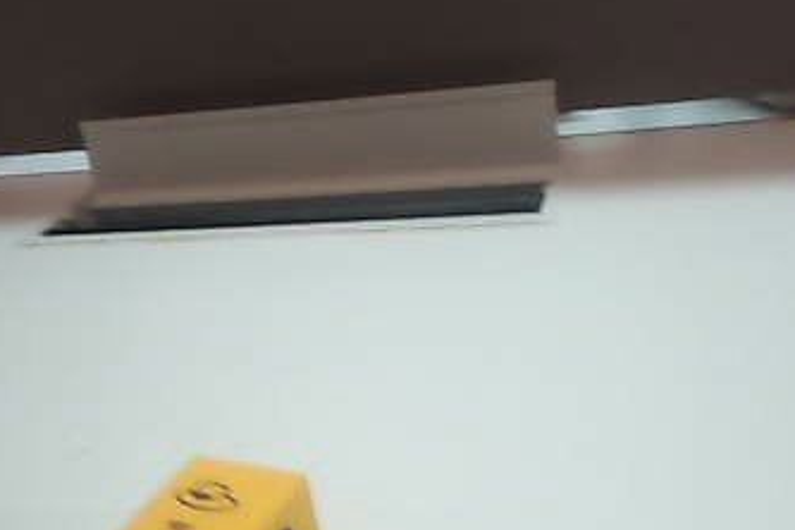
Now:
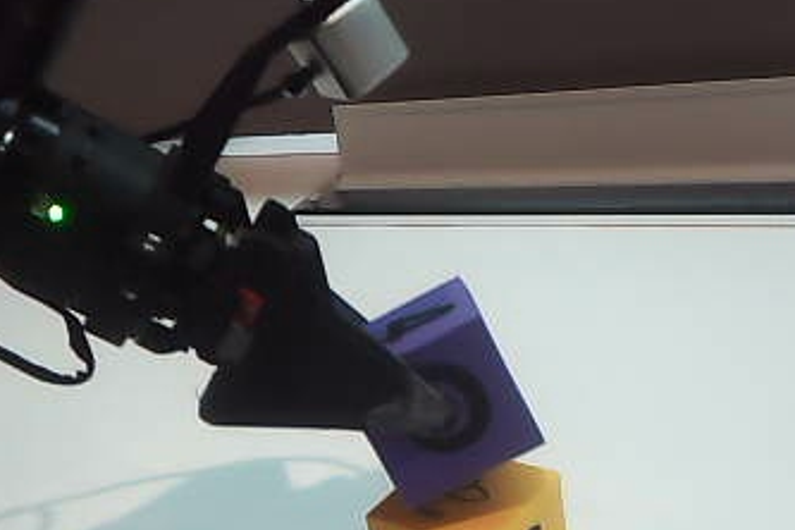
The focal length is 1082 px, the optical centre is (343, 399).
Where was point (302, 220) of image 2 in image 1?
[54, 240]
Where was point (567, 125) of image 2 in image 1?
[311, 136]
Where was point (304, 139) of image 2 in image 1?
[55, 157]
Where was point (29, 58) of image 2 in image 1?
moved
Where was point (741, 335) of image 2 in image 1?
[479, 329]
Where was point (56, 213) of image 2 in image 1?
moved
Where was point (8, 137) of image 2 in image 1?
moved
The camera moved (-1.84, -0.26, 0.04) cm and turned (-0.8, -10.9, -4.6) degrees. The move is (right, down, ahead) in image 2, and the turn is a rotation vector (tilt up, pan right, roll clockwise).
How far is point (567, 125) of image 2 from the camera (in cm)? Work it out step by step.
Match in image 1: (311, 136)
Lens distortion: small
With the camera's turn undone = (311, 136) rotated by (0.8, 10.9, 4.6) degrees = (541, 123)
Shift in x = 541 − 567 = -26 px
Pixels from centre = 541 − 343 = 198 px
Depth = (focal length × move right − pixels from centre × move ahead) / shift = (1082 × (-1.84) − 198 × 0.04) / (-26) = (-1990.88 − 7.92) / (-26) = -1998.8 / (-26) = 76.9 cm
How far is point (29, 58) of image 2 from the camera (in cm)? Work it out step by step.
Match in image 1: it moved, so can't triangulate
Depth by eye ≈ 30.3 cm
